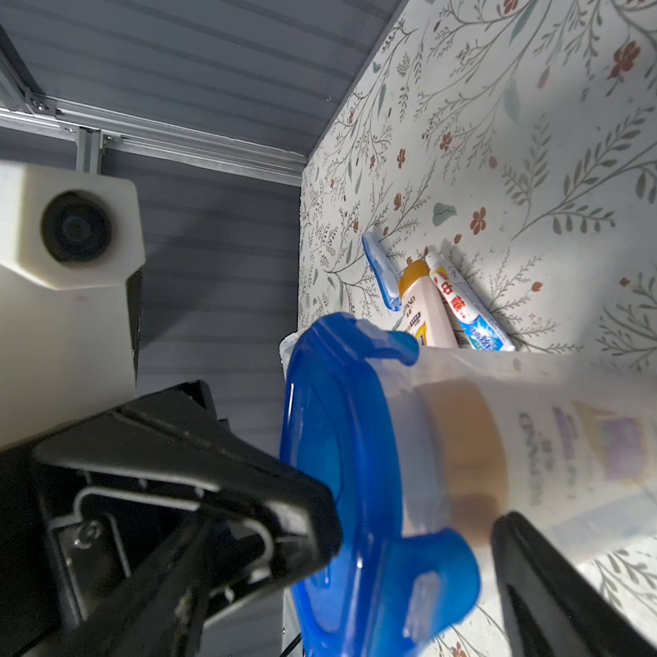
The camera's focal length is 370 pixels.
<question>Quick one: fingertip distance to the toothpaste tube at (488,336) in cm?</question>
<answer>Roughly 16.8 centimetres</answer>
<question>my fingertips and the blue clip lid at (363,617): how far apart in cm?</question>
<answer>Roughly 1.7 centimetres</answer>
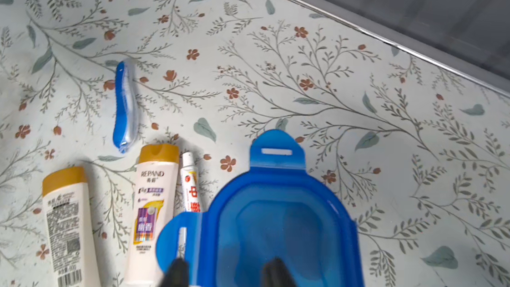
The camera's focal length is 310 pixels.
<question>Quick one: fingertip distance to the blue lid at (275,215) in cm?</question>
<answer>Roughly 8.1 centimetres</answer>
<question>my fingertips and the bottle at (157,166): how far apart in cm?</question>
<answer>Roughly 22.2 centimetres</answer>
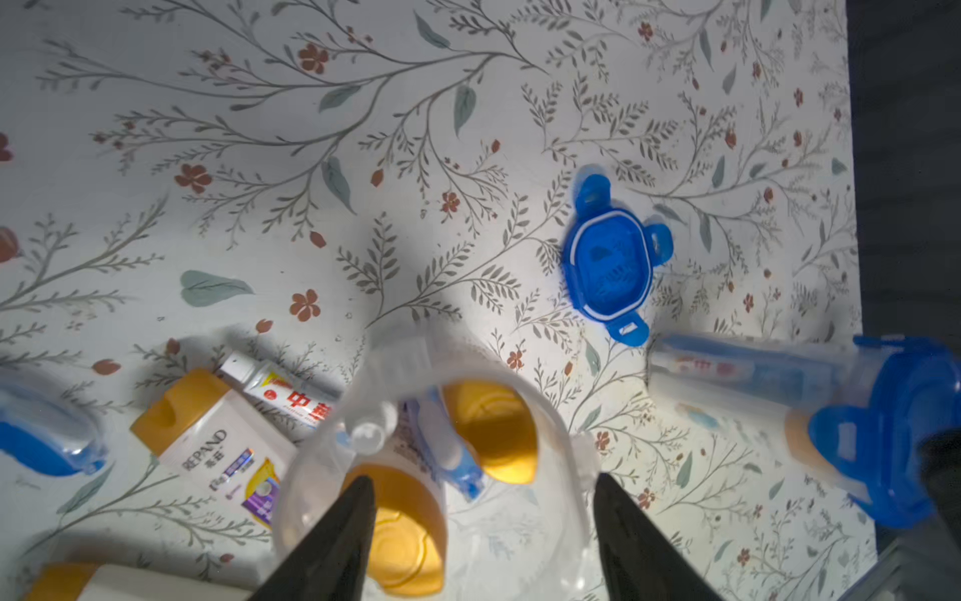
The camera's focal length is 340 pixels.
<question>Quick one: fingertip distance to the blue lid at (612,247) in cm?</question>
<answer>Roughly 22.7 centimetres</answer>
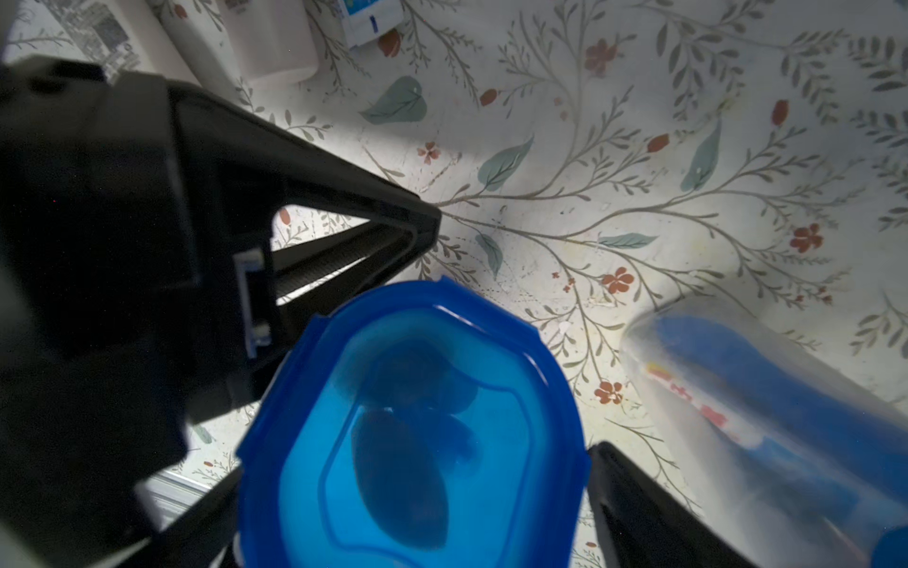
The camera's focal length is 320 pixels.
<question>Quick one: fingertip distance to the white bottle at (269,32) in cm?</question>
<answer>Roughly 16.8 centimetres</answer>
